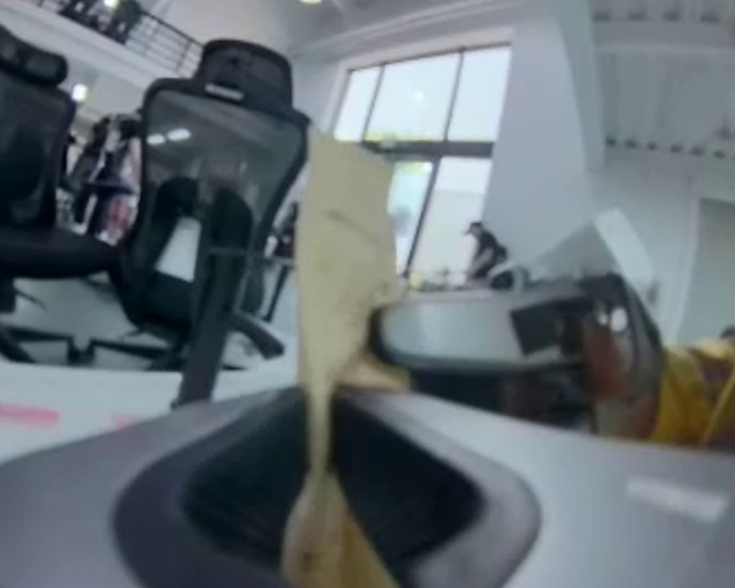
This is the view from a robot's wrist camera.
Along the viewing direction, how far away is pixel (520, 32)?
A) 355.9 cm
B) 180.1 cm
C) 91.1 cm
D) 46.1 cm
A
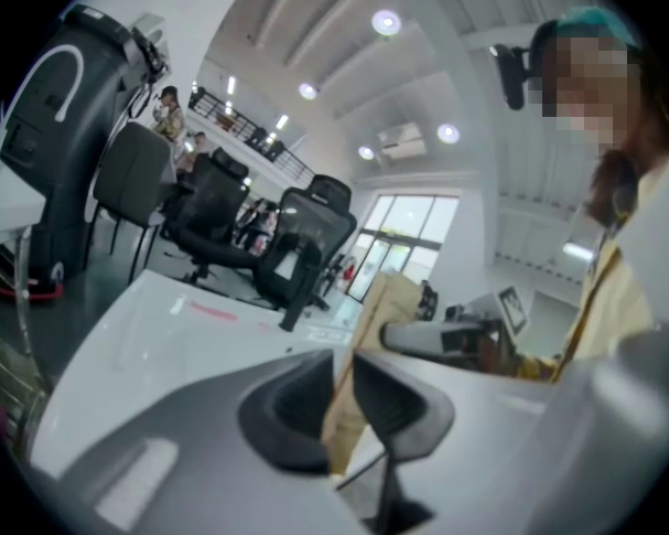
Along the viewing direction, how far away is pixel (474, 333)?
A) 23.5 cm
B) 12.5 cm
B
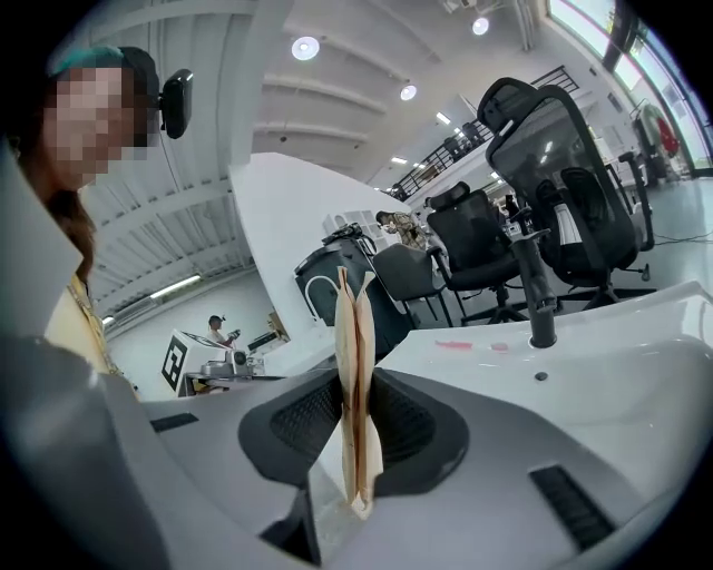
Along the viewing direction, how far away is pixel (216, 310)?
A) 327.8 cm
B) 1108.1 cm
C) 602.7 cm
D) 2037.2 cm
A
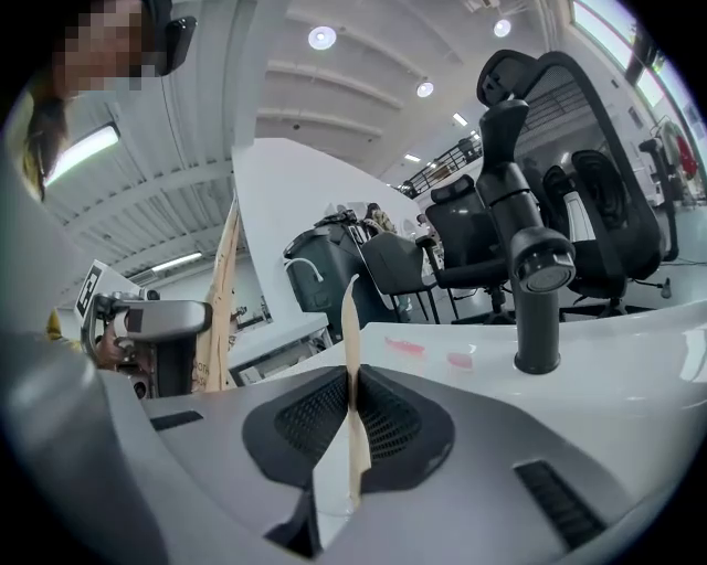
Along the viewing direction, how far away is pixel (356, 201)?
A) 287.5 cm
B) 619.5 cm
A
